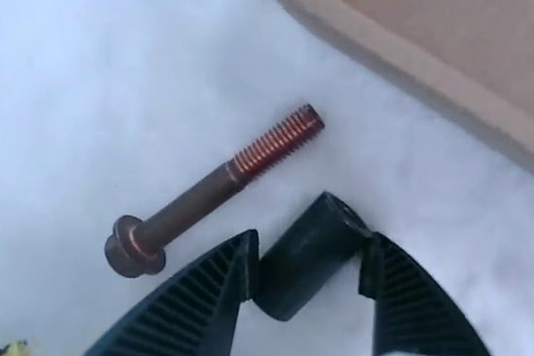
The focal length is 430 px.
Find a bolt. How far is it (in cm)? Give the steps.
Position in the image: (136, 244)
Edge pixels: (109, 263), (299, 147)
Size in the image = √((299 − 109)² + (263 − 147)²) = 223 px
Actual size ≈ 7.5 cm
Distance from the camera = focal length × actual size ÷ size in the image = 430 × 7.5 ÷ 223 = 14.5 cm
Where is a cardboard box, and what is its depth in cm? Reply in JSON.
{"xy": [477, 28], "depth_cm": 12.0}
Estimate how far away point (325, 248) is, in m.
0.124
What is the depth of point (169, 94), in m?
0.143
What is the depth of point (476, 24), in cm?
12.0
